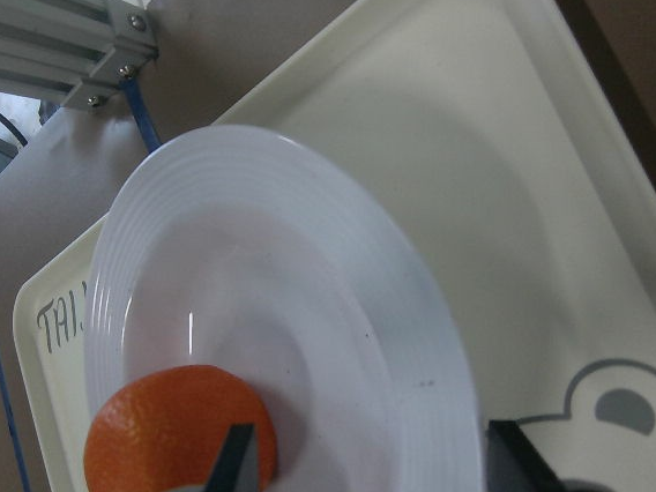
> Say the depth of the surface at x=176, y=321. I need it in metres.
0.269 m or so.
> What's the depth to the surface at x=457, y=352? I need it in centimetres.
16.2 cm or so.
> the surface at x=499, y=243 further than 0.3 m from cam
no
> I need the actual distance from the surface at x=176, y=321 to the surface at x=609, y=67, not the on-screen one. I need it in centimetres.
Close to 21.5 cm.
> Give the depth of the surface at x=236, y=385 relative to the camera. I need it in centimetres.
Around 23.6 cm.
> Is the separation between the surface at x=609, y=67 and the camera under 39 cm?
yes
